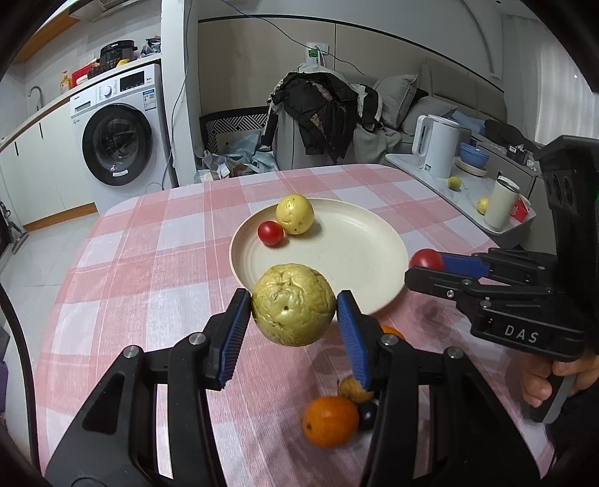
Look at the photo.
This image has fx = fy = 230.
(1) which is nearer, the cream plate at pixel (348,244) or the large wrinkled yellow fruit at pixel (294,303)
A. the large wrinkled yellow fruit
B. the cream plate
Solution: A
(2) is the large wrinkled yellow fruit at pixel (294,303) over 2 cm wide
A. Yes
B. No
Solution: A
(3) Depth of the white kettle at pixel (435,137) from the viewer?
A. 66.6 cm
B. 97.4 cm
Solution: A
